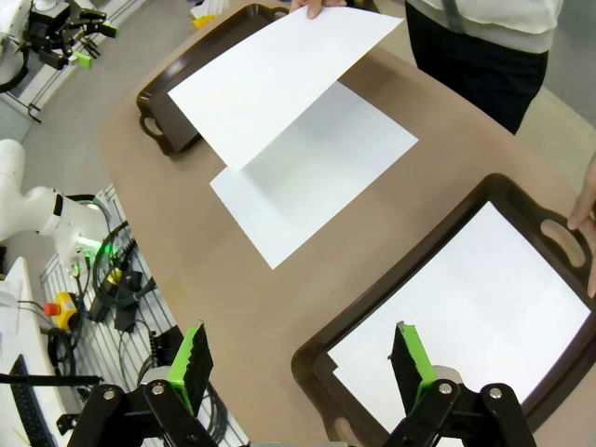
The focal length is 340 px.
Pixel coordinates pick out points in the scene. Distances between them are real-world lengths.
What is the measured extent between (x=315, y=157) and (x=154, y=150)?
14.66 inches

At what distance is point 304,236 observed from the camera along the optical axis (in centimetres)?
49.1

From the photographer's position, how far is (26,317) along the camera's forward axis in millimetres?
787

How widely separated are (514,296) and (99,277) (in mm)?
886

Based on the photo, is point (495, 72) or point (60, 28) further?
point (495, 72)

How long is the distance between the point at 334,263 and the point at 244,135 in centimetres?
21.3

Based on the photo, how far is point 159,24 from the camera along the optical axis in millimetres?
2653

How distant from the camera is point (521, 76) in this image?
0.503 m

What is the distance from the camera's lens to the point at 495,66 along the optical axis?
509 mm

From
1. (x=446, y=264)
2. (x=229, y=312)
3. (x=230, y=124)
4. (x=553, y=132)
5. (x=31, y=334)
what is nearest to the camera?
(x=230, y=124)

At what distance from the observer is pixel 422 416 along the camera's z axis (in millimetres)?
79

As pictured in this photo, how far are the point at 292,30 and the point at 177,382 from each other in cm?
48.6

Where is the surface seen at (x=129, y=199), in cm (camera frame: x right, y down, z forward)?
(-35.7, -7.0, 64.4)

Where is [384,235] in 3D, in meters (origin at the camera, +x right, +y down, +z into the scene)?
(0.116, 0.003, 0.453)

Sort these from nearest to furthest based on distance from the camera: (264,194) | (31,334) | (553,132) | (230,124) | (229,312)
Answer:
(230,124)
(229,312)
(264,194)
(31,334)
(553,132)

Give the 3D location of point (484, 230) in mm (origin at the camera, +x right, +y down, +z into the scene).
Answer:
(247, -4, 404)

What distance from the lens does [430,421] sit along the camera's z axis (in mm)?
77

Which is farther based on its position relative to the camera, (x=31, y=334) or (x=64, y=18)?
(x=31, y=334)

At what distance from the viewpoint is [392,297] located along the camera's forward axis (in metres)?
0.418

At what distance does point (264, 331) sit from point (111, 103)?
2.795 m

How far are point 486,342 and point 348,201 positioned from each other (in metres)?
0.274

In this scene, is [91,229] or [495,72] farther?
[91,229]

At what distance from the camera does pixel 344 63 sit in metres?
0.365
